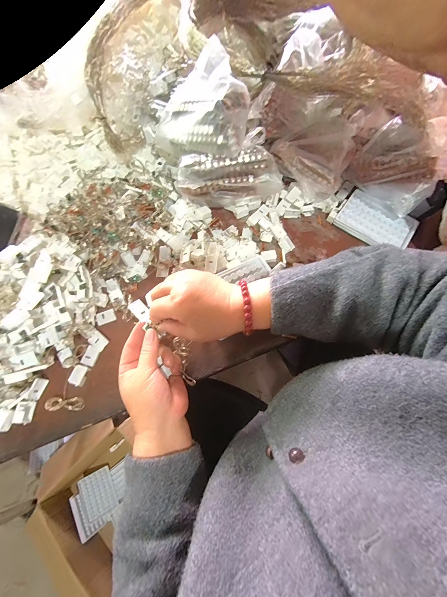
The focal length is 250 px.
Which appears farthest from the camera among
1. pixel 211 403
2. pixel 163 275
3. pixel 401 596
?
pixel 211 403

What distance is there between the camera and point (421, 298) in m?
0.246

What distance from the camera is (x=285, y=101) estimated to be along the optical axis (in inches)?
16.71

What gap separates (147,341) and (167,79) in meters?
0.449

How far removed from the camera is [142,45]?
0.478m

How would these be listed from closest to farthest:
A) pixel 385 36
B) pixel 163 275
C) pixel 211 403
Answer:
1. pixel 385 36
2. pixel 163 275
3. pixel 211 403

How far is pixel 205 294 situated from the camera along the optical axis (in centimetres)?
26.5

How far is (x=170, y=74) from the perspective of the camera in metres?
0.434

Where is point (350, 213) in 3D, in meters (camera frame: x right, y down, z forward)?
(0.241, -0.161, 0.481)

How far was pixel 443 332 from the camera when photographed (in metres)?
0.220

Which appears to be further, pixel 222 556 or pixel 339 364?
pixel 339 364

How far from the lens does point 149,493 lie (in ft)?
0.833

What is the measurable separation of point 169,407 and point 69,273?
0.255m

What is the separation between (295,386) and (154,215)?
36.3 centimetres

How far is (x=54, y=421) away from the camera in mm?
334

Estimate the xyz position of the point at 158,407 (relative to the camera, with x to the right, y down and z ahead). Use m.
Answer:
(-0.071, 0.119, 0.277)

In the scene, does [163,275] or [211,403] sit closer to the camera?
[163,275]

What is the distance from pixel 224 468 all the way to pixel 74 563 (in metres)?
0.844

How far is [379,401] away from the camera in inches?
8.06

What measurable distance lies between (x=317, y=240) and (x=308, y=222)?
0.143 ft

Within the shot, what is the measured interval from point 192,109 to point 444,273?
39.0 cm

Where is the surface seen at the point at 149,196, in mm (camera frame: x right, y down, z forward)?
(-135, -185, 460)

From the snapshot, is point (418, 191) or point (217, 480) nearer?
point (217, 480)
